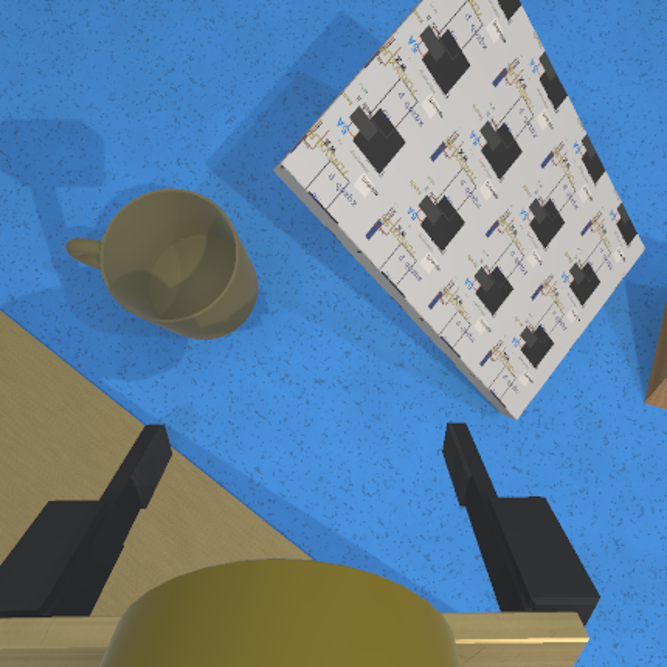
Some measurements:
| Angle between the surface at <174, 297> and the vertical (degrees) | 90 deg |
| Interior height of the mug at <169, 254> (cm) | 5.9 cm |
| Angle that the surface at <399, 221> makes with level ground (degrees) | 29 deg |
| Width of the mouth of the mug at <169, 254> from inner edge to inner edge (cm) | 7.8 cm |
